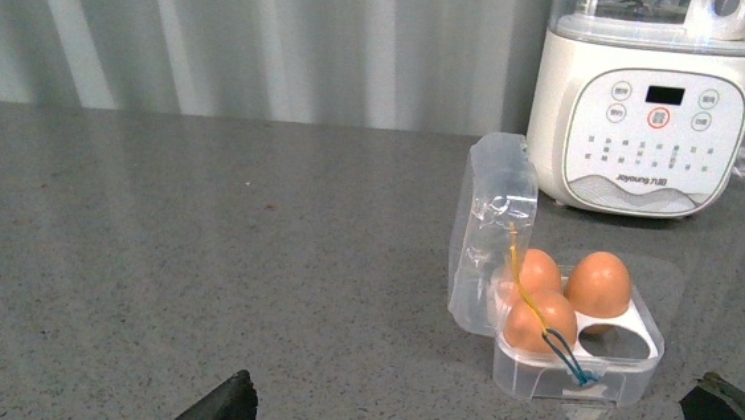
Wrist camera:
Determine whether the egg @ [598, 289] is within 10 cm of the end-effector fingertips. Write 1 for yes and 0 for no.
0
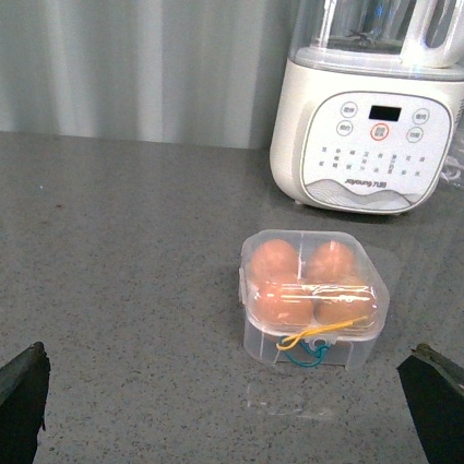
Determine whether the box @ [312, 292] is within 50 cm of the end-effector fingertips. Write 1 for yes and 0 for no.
1
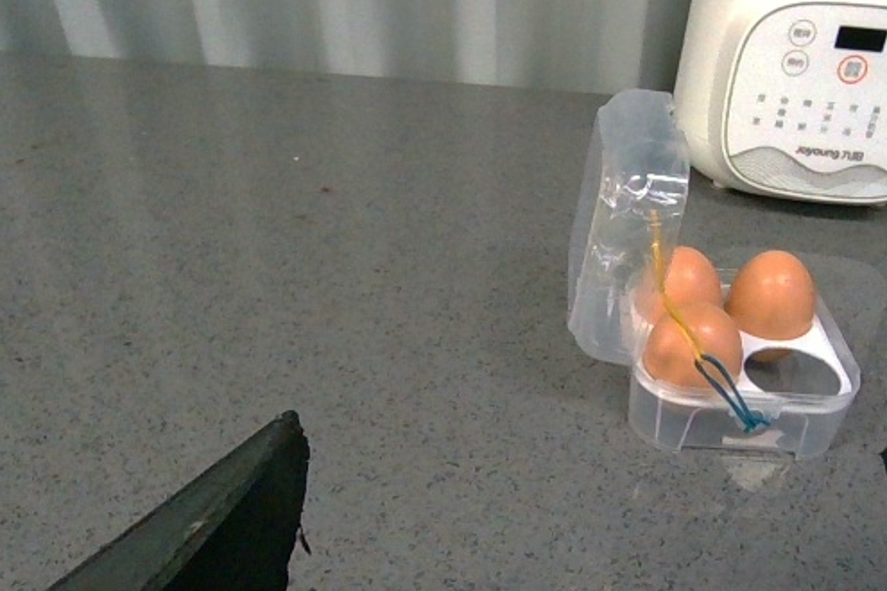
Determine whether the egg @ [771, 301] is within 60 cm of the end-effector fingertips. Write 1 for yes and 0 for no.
1
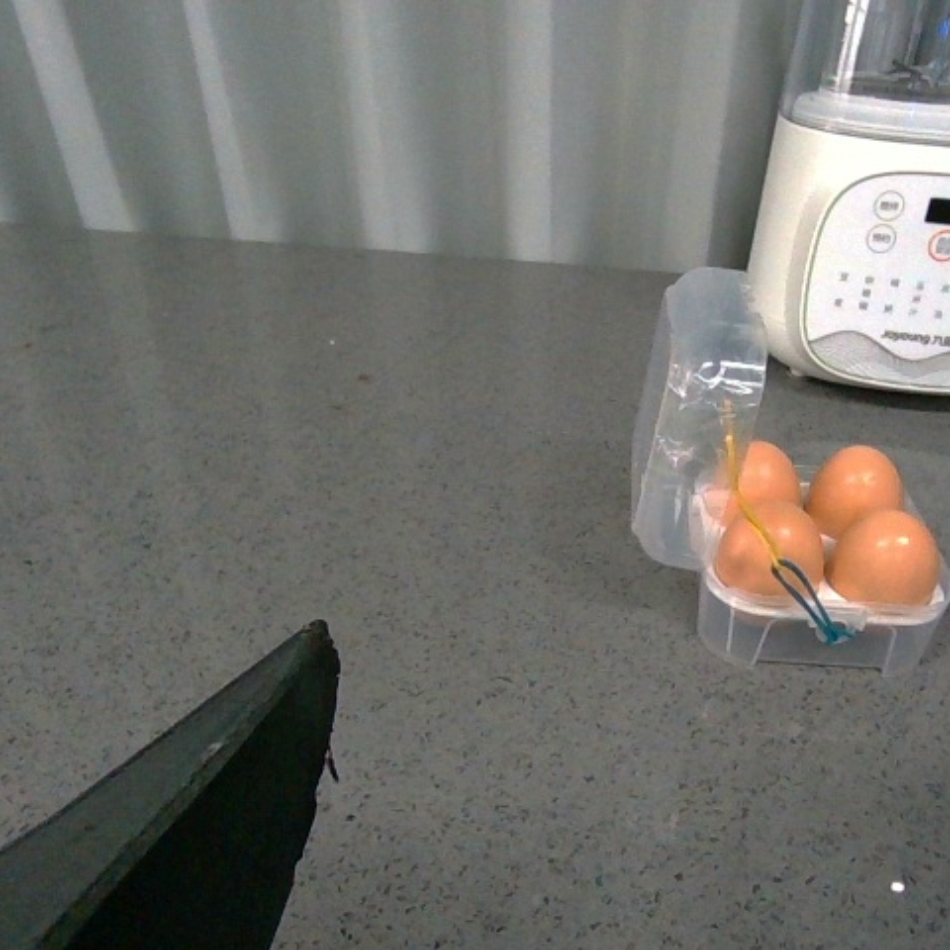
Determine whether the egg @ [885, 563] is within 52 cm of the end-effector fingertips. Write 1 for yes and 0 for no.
1
